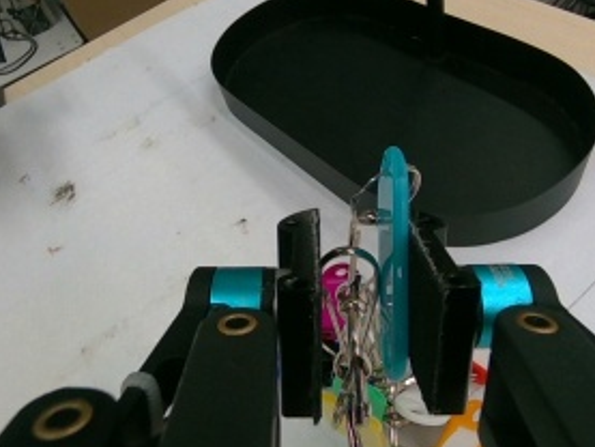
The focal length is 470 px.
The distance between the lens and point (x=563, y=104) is 28.7 cm.
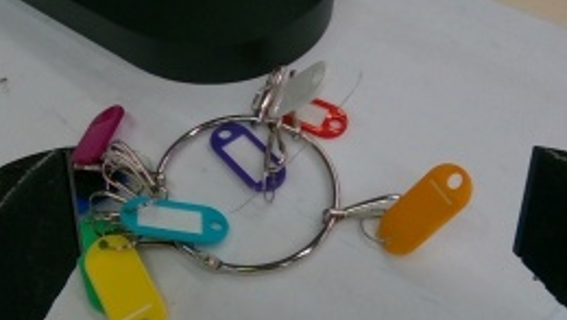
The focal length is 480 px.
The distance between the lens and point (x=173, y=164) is 23.7 cm.
